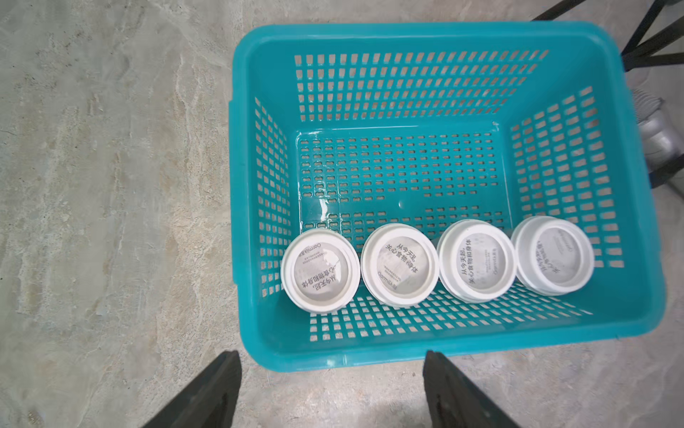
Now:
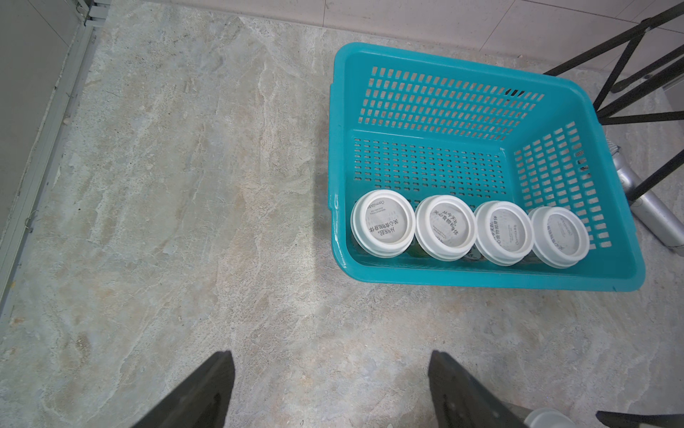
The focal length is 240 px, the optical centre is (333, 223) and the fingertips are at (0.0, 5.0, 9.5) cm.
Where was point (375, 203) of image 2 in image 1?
[309, 249]
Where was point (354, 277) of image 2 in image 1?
[270, 369]
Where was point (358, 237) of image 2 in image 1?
[290, 295]
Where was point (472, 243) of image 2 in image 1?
[433, 284]
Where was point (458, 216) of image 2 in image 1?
[417, 250]
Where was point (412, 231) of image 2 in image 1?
[354, 281]
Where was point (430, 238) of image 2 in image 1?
[377, 289]
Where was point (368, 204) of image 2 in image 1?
[299, 252]
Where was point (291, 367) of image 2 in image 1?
[245, 418]
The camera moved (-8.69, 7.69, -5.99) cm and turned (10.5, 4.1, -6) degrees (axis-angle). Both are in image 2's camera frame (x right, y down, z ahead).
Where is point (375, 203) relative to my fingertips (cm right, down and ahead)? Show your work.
In image 1: (309, 249)
Lens distortion: small
With the camera's turn undone = (309, 249) rotated by (-10.5, -4.1, 6) degrees = (285, 292)
Parallax in x = 285 − 375 = -90 px
Pixels from centre = 285 − 333 = -48 px
Depth = (focal length × move right − pixels from centre × move ahead) ÷ parallax = (240 × (-8.69) − (-48) × (-5.99)) ÷ (-90) = (-2085.6 − 287.52) ÷ (-90) = -2373.12 ÷ (-90) = 26.4 cm
Right of the camera ≈ 4.7 cm
Down from the camera ≈ -2.0 cm
From the fingertips = (right, down, depth) − fingertips = (4.7, -2.0, 26.4) − (0.0, 5.0, 9.5) = (4.7, -7.0, 16.9) cm
Between the fingers? no
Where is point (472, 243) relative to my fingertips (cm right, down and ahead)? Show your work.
In image 1: (433, 284)
Lens distortion: small
With the camera's turn undone = (433, 284) rotated by (-10.5, -4.1, 6) degrees = (410, 341)
Parallax in y = 341 − 243 = 98 px
Pixels from centre = 341 − 223 = 118 px
Depth = (focal length × move down − pixels from centre × move ahead) ÷ parallax = (240 × 7.69 − 118 × (-5.99)) ÷ 98 = (1845.6 − (-706.82)) ÷ 98 = 2552.42 ÷ 98 = 26.0 cm
Right of the camera ≈ 15.1 cm
Down from the camera ≈ 2.0 cm
From the fingertips = (right, down, depth) − fingertips = (15.1, 2.0, 26.0) − (0.0, 5.0, 9.5) = (15.1, -3.0, 16.5) cm
Between the fingers? no
